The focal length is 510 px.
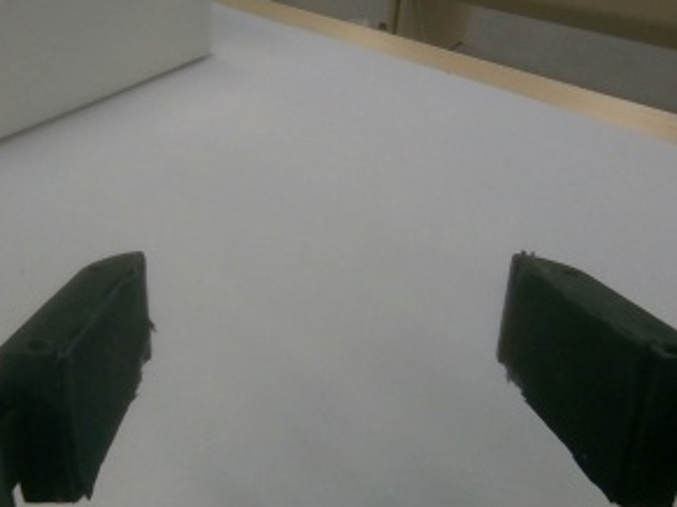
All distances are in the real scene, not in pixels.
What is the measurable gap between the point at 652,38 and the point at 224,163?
153.2cm

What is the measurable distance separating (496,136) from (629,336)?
1.014 feet

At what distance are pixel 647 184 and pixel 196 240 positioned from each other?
0.888 feet

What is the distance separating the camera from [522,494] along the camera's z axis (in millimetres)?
185

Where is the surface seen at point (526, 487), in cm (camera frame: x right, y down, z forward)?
(6.5, 8.2, 18.7)

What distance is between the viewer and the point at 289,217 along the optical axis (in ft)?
0.938

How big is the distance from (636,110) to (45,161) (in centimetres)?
45.5

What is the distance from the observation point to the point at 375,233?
28.1cm

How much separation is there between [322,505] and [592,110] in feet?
1.289

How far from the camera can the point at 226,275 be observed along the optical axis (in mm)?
250

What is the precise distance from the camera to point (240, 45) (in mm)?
455

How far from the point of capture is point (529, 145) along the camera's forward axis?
35.6 centimetres

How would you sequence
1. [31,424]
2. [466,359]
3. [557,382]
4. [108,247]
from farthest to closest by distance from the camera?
1. [108,247]
2. [466,359]
3. [557,382]
4. [31,424]

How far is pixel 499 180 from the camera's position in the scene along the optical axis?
0.323m

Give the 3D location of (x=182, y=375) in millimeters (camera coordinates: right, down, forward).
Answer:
(-66, 52, 208)

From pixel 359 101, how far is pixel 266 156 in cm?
10.4

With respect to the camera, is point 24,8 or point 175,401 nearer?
point 175,401

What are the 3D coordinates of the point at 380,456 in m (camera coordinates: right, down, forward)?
(0.015, 0.075, 0.191)

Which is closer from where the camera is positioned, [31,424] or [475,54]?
[31,424]

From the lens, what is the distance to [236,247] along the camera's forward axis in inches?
10.44

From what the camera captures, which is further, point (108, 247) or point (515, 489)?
point (108, 247)

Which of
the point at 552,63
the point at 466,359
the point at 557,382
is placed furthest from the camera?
the point at 552,63

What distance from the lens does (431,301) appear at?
0.248m
